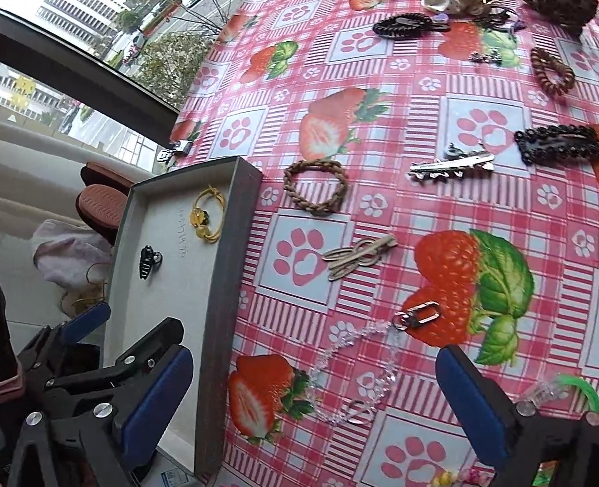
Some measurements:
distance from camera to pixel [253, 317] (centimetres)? 23.2 cm.
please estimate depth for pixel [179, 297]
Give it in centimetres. 27.9 cm.
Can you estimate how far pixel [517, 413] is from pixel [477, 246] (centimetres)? 12.7 cm.
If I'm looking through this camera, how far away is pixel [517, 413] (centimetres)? 5.4 cm.
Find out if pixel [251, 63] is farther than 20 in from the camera No.
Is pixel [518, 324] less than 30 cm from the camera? Yes.
